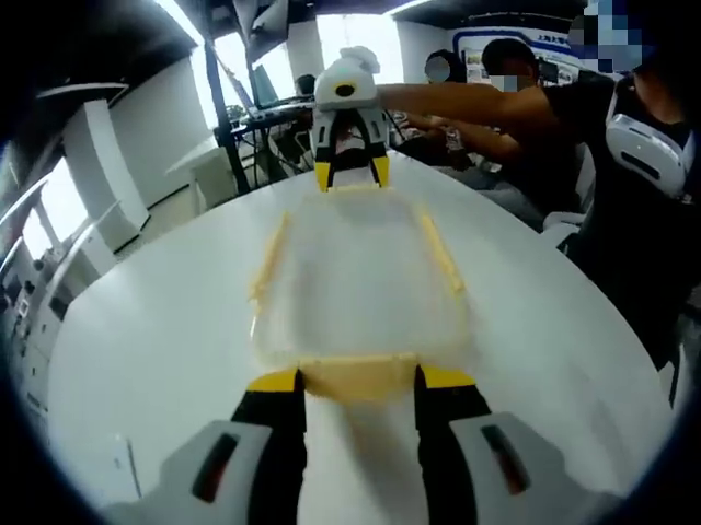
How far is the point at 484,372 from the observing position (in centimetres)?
14.3

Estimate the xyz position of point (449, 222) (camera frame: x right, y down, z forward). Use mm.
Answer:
(121, -51, 279)

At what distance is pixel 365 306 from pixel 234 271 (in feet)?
0.594

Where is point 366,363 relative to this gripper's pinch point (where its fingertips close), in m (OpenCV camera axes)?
(0.008, 0.003, -0.011)

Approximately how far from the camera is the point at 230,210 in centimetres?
40.6

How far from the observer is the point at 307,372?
112 millimetres

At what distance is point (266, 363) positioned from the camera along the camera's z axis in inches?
6.87

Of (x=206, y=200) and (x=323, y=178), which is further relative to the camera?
(x=206, y=200)

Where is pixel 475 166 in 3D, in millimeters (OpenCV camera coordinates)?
(550, -436, 893)

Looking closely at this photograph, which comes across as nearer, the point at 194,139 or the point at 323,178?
the point at 323,178

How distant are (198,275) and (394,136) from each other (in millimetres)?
1606

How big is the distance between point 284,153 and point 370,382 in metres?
1.946

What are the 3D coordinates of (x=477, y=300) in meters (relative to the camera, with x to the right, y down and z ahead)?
(0.112, 0.035, 0.192)

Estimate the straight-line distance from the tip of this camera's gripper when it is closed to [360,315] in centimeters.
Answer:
6.2

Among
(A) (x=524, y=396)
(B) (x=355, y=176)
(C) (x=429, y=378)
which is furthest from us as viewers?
(B) (x=355, y=176)

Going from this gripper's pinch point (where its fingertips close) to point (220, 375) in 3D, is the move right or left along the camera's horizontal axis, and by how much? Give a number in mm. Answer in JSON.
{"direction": "left", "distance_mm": 122}

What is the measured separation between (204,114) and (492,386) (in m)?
4.868

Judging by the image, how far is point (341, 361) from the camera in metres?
0.115

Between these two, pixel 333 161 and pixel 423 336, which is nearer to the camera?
pixel 423 336

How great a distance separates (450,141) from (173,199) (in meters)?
4.548

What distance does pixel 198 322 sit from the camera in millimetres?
216

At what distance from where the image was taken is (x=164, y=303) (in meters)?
0.245

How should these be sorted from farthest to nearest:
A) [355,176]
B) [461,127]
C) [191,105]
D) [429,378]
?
[191,105] > [461,127] > [355,176] > [429,378]

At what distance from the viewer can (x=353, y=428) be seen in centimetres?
13.2

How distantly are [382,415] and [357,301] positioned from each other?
0.321 feet

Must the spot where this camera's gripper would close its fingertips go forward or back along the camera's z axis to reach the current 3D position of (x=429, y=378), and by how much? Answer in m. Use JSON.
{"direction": "back", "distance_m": 0.034}

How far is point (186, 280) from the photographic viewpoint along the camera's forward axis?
0.273 meters
